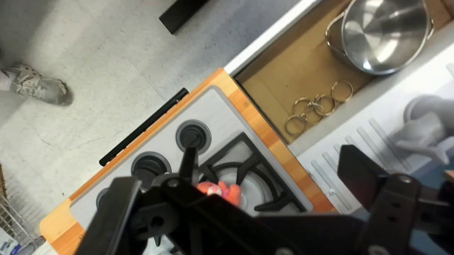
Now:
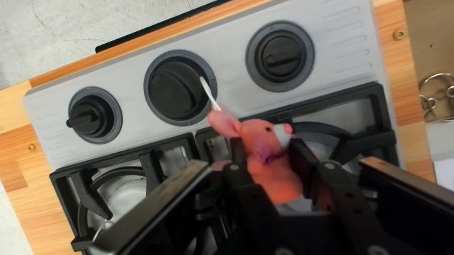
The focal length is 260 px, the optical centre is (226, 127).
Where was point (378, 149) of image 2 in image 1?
[260, 163]
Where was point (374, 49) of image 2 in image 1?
[234, 117]
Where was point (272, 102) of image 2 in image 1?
[199, 160]
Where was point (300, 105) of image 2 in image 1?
[212, 157]
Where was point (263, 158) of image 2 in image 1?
hidden
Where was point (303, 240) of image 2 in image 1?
on the gripper
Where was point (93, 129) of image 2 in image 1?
hidden
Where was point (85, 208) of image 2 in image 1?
out of view
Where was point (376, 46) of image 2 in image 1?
[235, 116]
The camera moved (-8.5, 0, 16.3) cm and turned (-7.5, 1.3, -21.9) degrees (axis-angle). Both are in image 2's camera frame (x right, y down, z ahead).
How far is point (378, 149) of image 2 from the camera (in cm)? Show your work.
In image 1: (260, 163)
Lens distortion: small
Corrected for the turn = (260, 163) rotated by (7.5, -1.3, 21.9) degrees = (245, 138)
Disparity in x = 245 - 378 = -133 px
Pixels from centre = 245 - 226 = 19 px
Depth = (focal length * move right - pixels from centre * move ahead) / disparity = (260 * (-8.5) - 19 * 16.3) / (-133) = (-2210 - 309.7) / (-133) = -2519.7 / (-133) = 18.9 cm
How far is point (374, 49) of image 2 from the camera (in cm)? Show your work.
In image 1: (234, 117)
Lens distortion: small
Corrected for the turn = (234, 117) rotated by (7.5, -1.3, 21.9) degrees = (238, 86)
Disparity in x = 238 - 374 = -136 px
Pixels from centre = 238 - 226 = 12 px
Depth = (focal length * move right - pixels from centre * move ahead) / disparity = (260 * (-8.5) - 12 * 16.3) / (-136) = (-2210 - 195.6) / (-136) = -2405.6 / (-136) = 17.7 cm
